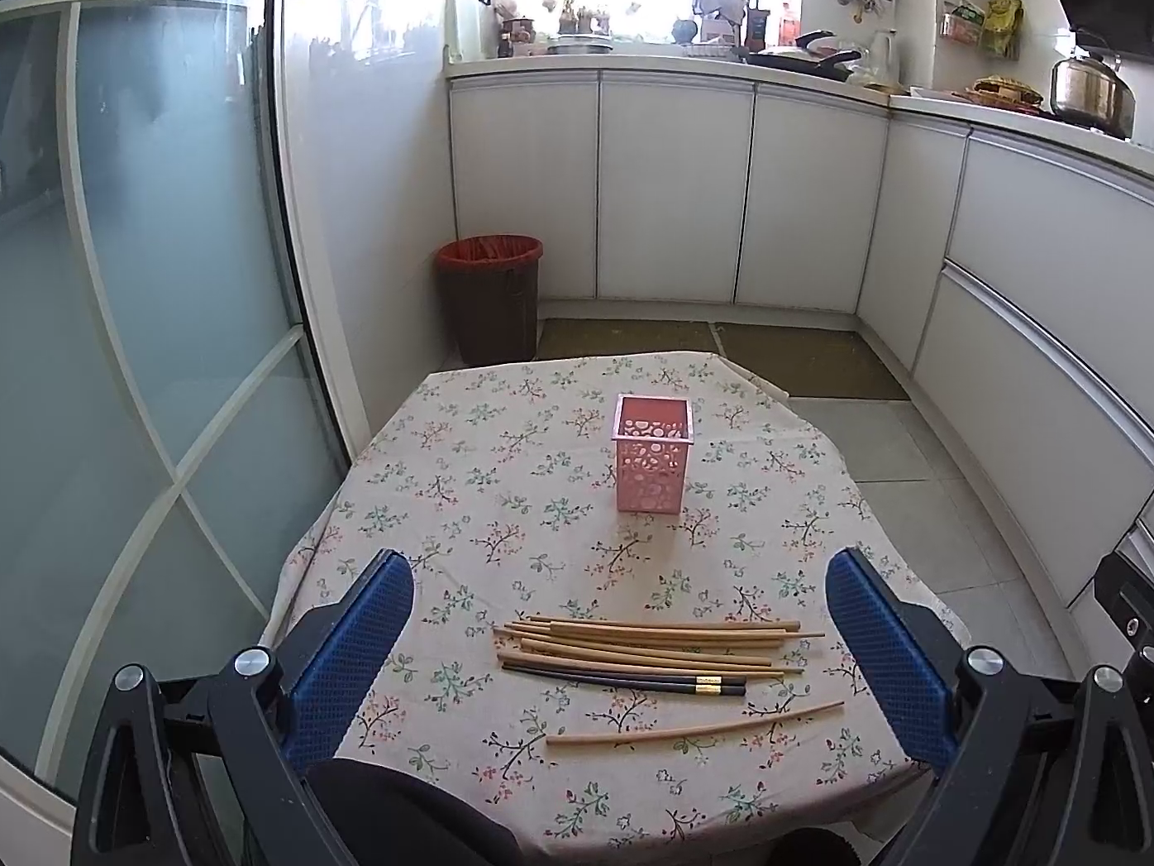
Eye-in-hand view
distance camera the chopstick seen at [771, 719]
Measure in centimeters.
33
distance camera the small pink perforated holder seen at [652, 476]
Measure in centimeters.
46
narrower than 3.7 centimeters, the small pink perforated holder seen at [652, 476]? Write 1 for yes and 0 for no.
0
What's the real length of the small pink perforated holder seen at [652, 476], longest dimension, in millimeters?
113
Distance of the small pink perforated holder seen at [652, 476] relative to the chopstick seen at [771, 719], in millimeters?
238
